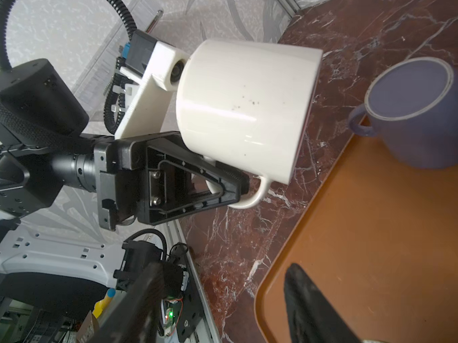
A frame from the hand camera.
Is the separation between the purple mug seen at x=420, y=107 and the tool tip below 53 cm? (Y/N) Y.
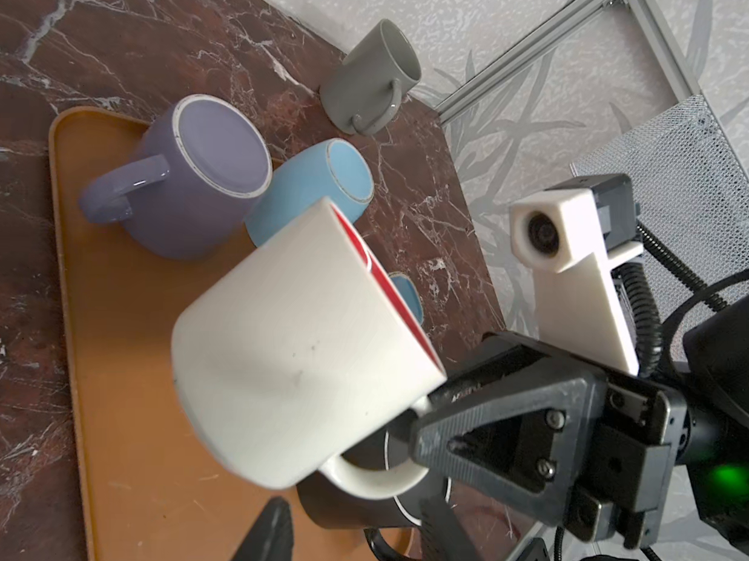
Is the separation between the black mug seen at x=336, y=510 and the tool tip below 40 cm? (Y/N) Y.
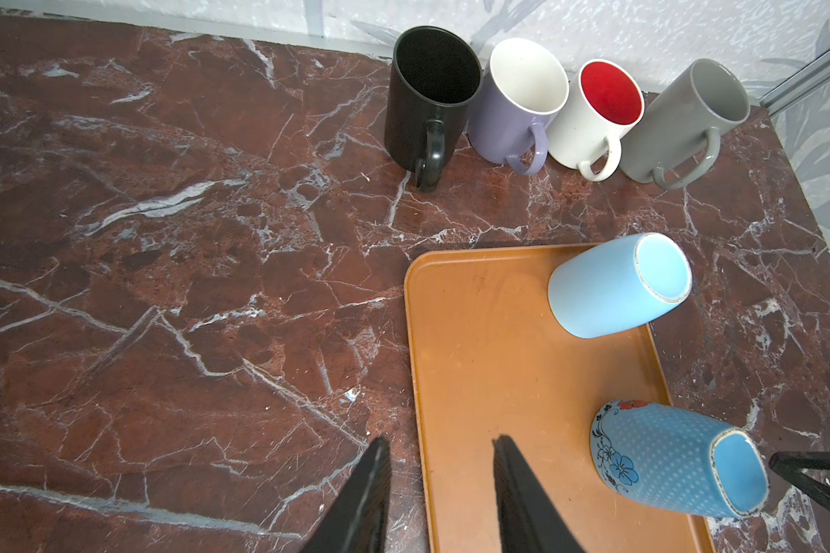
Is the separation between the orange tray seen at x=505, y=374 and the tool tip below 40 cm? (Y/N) Y.
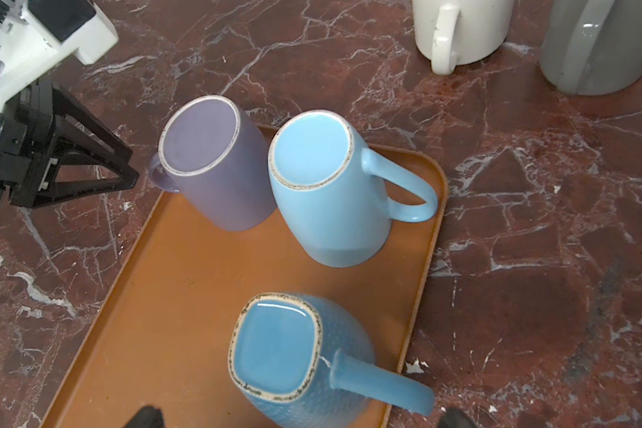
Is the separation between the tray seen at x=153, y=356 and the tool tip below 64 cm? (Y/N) Y.
